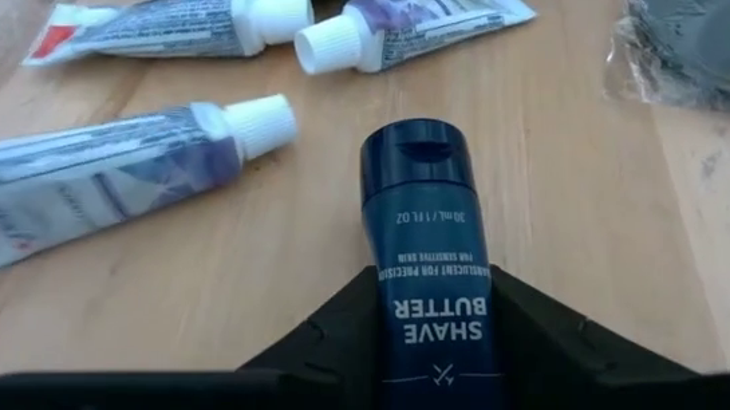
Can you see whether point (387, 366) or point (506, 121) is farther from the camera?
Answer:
point (506, 121)
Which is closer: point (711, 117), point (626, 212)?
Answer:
point (626, 212)
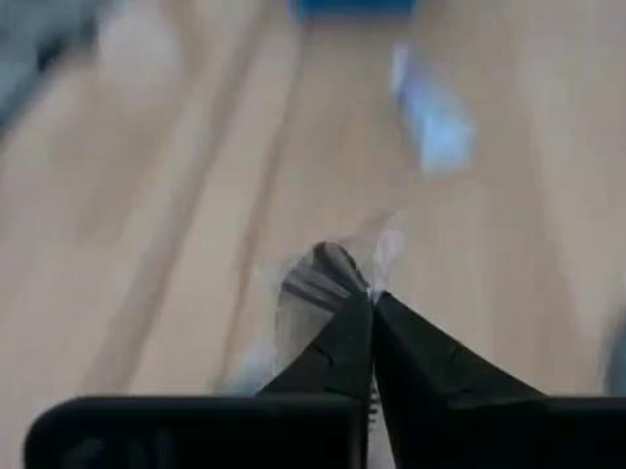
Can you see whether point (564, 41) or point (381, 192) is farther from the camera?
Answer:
point (564, 41)
